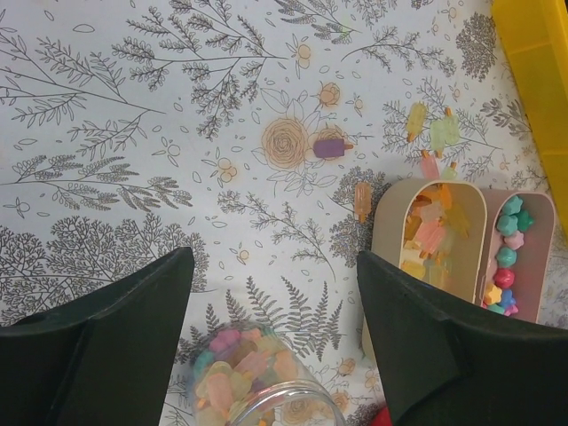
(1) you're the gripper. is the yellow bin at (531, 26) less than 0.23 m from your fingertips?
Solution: nope
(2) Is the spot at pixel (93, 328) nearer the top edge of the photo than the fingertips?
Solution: nope
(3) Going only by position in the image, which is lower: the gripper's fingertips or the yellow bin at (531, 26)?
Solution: the gripper's fingertips
